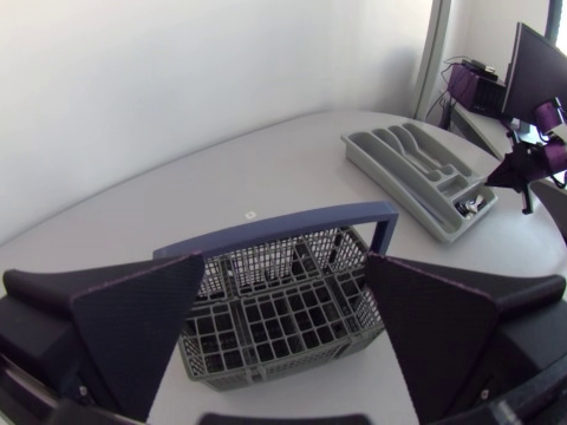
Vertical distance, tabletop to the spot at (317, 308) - 11.7 cm
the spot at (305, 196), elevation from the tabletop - 0.0 cm
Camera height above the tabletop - 36.2 cm
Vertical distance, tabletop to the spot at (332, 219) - 21.8 cm
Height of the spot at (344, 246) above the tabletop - 12.0 cm
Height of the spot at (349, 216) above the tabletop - 21.6 cm
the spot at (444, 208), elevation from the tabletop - 2.6 cm
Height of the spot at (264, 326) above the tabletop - 11.7 cm
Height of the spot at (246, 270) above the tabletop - 11.6 cm
